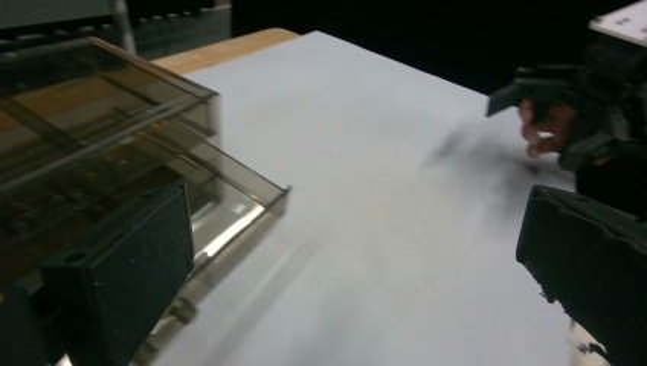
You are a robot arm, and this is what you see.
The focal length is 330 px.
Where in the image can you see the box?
(83, 153)

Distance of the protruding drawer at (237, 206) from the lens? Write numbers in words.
twenty-nine centimetres

